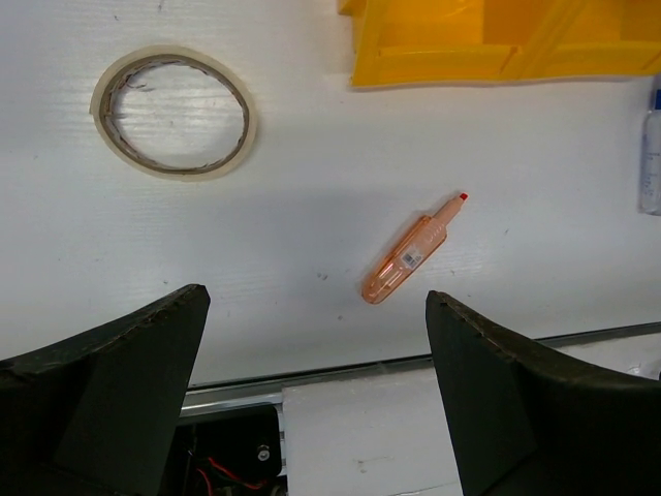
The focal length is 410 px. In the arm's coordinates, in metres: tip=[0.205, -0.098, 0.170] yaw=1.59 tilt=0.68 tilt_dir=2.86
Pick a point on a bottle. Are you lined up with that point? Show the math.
Bottle: pixel (651, 155)
Spot straight below the gripper: (272, 223)
Offset right in the picture ≈ 0.325 m
Offset up in the picture ≈ 0.053 m
Picture right, in the arm's axes = (cos(yaw), sin(yaw)) = (cos(1.59), sin(1.59)) = (-0.019, 1.000)
Picture up, in the arm's axes = (-sin(yaw), cos(yaw)) = (-1.000, -0.019)
Move = offset right × picture right + offset up × picture up = 0.325 × (-0.019, 1.000) + 0.053 × (-1.000, -0.019) = (-0.059, 0.324) m
Target = tip + move = (0.205, -0.098) + (-0.059, 0.324) = (0.146, 0.226) m
Length of the move = √((-0.059)² + 0.324²) = 0.329 m
Lined up (within 0.02 m)? 0.329 ≥ 0.02, so no
